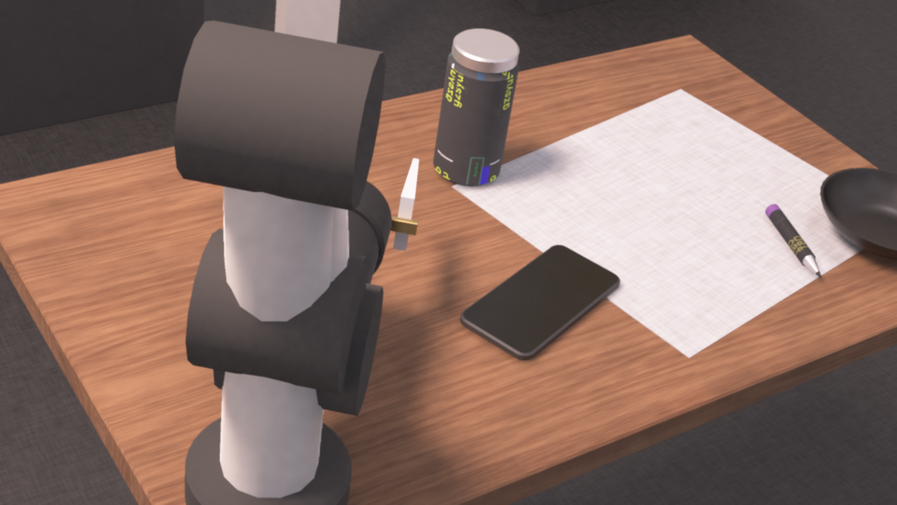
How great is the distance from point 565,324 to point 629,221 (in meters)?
0.191

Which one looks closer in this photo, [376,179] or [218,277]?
[218,277]

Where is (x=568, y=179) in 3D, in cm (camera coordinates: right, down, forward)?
(12.1, -7.3, 132.8)

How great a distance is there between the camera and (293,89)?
2.254ft

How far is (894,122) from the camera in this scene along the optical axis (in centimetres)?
307.1

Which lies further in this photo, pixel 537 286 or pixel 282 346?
pixel 537 286

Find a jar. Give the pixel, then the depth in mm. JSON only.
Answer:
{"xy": [476, 106], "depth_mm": 1234}

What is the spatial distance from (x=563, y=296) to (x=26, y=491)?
1050 mm

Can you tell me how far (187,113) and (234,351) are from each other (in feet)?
0.595

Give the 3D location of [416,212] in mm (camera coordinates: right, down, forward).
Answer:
(-30, -38, 1251)

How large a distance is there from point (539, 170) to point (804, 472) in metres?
1.014

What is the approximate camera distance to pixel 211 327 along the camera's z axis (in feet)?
2.648

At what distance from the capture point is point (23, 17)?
244.7cm

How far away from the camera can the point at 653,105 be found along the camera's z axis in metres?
1.468

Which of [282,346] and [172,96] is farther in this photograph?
[172,96]

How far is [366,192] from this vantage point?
1023 mm

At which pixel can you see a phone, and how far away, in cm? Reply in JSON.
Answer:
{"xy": [539, 301], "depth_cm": 115.3}

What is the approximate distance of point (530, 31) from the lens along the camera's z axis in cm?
319.9

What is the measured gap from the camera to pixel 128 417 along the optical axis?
0.994 metres
